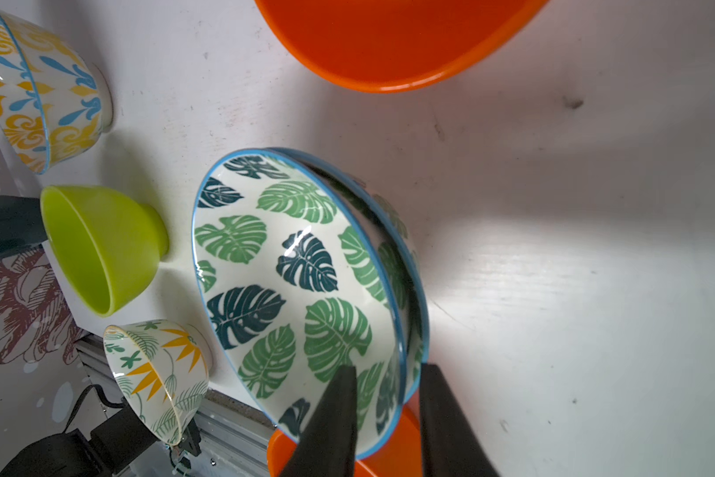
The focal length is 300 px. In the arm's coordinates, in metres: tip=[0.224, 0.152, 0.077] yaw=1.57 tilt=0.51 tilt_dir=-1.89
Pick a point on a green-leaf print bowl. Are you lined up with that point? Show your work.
Green-leaf print bowl: pixel (289, 266)
Where the gripper would land: (451, 276)
Error right in the image ~ -0.083 m
Error up in the image ~ -0.001 m
Image right, in the arm's axes = (cos(yaw), sin(yaw)) = (cos(1.57), sin(1.57)) = (0.001, 1.000)
Image up, in the arm's axes = (-sin(yaw), cos(yaw)) = (-1.000, 0.001)
Move = error right * image right + error up * image up = -0.083 * (0.001, 1.000) + (-0.001) * (-1.000, 0.001) = (0.001, -0.083) m
Goal = tip + move = (0.224, 0.152) + (0.001, -0.083) = (0.225, 0.069) m
Distance to move = sqrt(0.001**2 + (-0.083)**2) = 0.083 m
Lined up (within 0.02 m)? 0.083 >= 0.02, so no
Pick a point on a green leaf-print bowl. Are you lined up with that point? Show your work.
Green leaf-print bowl: pixel (371, 207)
Where the gripper would land: (451, 276)
Error right in the image ~ -0.011 m
Error up in the image ~ 0.050 m
Image right, in the arm's axes = (cos(yaw), sin(yaw)) = (cos(1.57), sin(1.57)) = (0.001, 1.000)
Image up, in the arm's axes = (-sin(yaw), cos(yaw)) = (-1.000, 0.001)
Move = error right * image right + error up * image up = -0.011 * (0.001, 1.000) + 0.050 * (-1.000, 0.001) = (-0.050, -0.011) m
Goal = tip + move = (0.224, 0.152) + (-0.050, -0.011) = (0.174, 0.141) m
Distance to move = sqrt((-0.050)**2 + (-0.011)**2) = 0.051 m
Lined up (within 0.02 m)? 0.051 >= 0.02, so no
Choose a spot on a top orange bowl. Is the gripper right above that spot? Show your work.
Top orange bowl: pixel (386, 20)
Where the gripper would land: (451, 276)
Error right in the image ~ -0.022 m
Error up in the image ~ 0.106 m
Image right, in the arm's axes = (cos(yaw), sin(yaw)) = (cos(1.57), sin(1.57)) = (0.001, 1.000)
Image up, in the arm's axes = (-sin(yaw), cos(yaw)) = (-1.000, 0.001)
Move = error right * image right + error up * image up = -0.022 * (0.001, 1.000) + 0.106 * (-1.000, 0.001) = (-0.106, -0.022) m
Goal = tip + move = (0.224, 0.152) + (-0.106, -0.022) = (0.118, 0.130) m
Distance to move = sqrt((-0.106)**2 + (-0.022)**2) = 0.108 m
Lined up (within 0.02 m)? 0.108 >= 0.02, so no
